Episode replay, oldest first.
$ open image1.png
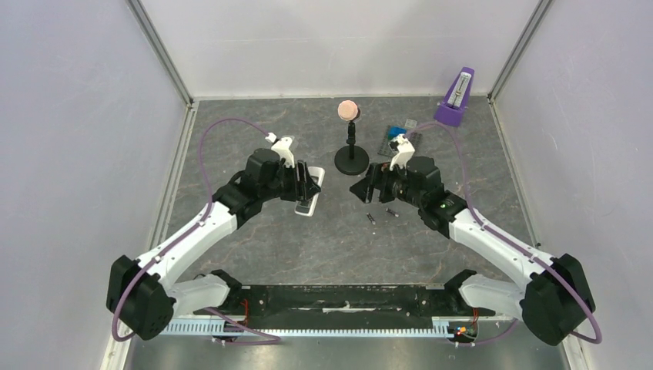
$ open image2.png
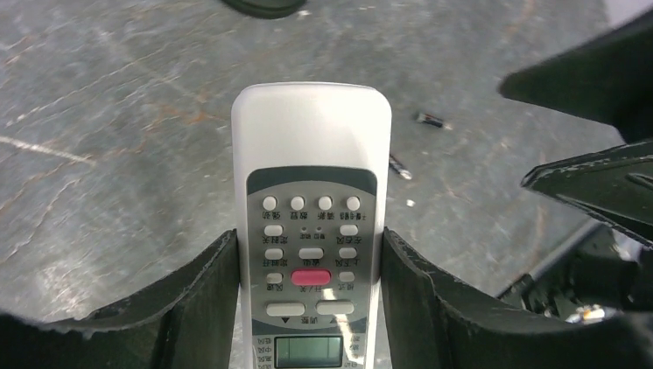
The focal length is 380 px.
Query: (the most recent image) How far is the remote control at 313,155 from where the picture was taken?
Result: 12.5 centimetres
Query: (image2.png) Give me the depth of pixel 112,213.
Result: 25.6 centimetres
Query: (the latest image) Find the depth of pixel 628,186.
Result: 15.7 centimetres
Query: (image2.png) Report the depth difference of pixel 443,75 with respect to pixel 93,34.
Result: 15.2 centimetres
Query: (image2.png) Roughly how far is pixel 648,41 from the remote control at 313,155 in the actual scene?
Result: 20.0 centimetres
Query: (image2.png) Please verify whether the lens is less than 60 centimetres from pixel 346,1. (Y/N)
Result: Y
